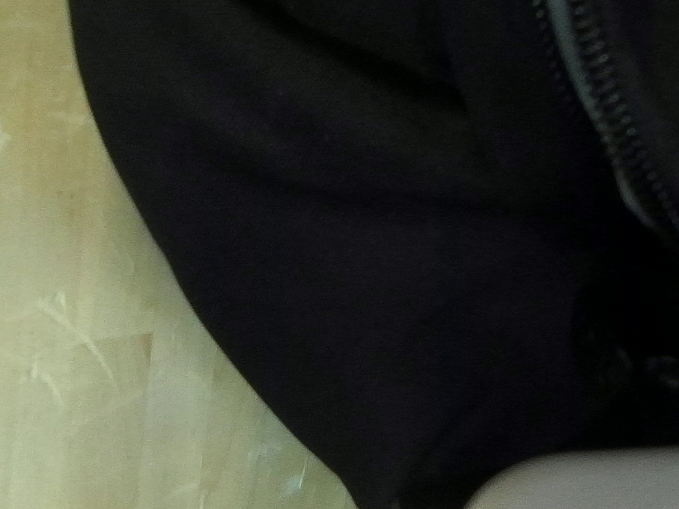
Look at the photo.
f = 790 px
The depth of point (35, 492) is 11 inches.
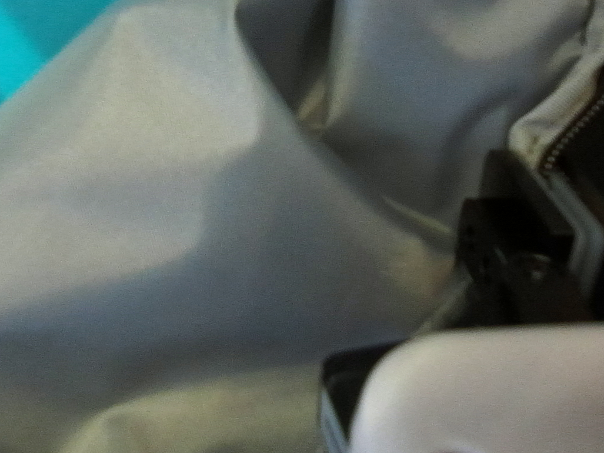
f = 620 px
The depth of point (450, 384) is 3 inches.
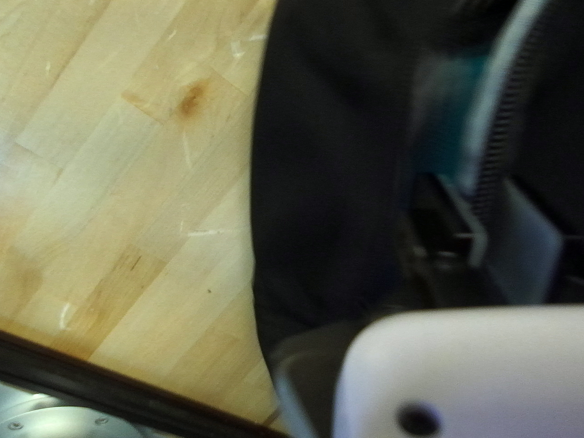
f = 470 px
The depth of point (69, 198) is 11 inches.
